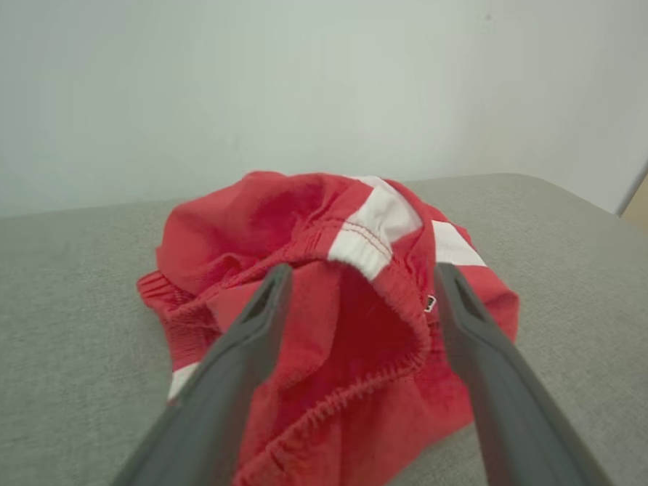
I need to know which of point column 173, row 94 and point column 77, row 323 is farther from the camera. point column 173, row 94
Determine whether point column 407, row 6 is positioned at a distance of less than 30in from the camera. yes
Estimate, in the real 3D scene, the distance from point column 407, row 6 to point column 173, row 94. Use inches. about 13.3in
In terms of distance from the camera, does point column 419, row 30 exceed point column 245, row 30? yes
